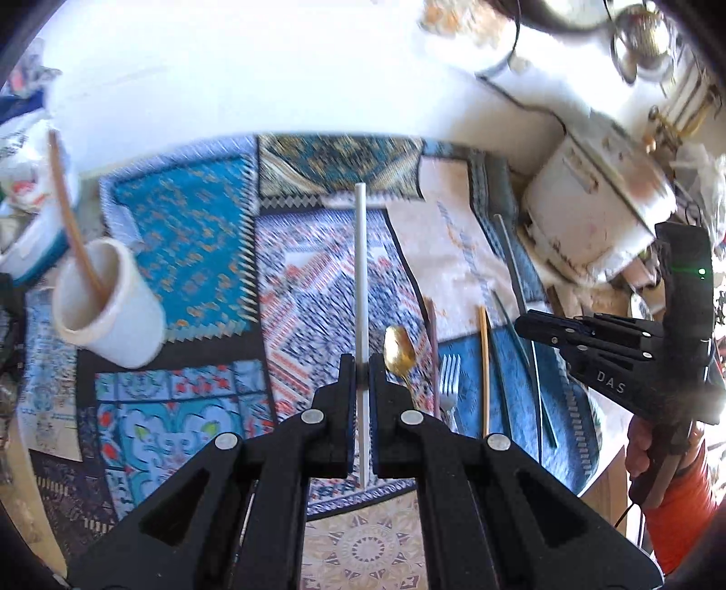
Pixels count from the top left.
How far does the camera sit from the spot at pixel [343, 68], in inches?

9.9 in.

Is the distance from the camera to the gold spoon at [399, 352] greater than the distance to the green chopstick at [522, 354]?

No.

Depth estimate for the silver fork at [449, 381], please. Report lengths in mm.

271 mm.

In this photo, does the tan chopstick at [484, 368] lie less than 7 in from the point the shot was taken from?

No.

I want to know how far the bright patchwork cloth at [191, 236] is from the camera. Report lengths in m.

0.275 m.

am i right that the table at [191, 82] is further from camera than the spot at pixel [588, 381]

Yes.

